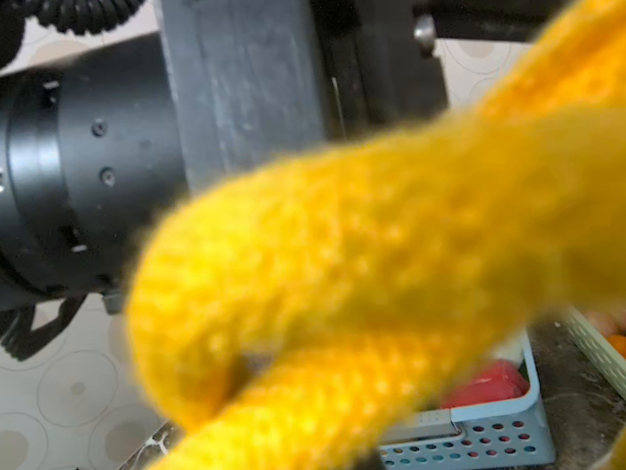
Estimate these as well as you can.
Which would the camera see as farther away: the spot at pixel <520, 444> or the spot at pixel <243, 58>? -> It's the spot at pixel <520, 444>.
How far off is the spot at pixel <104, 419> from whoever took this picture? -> I'd say 674mm.
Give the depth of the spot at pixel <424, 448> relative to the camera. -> About 406mm.
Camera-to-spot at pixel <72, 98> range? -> Estimated at 87mm.
